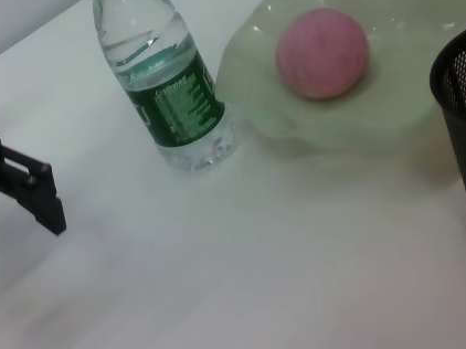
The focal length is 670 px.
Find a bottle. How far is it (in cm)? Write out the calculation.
Pixel: (150, 53)
Opposite edges: (113, 71), (189, 33)
Apparent size = √((189 - 113)² + (71 - 33)²) = 85 px
True size ≈ 5.7 cm
Distance from the camera = focal length × true size / apparent size = 670 × 5.7 / 85 = 44.9 cm
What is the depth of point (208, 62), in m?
0.61
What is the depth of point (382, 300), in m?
0.35
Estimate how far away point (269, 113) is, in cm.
46.3
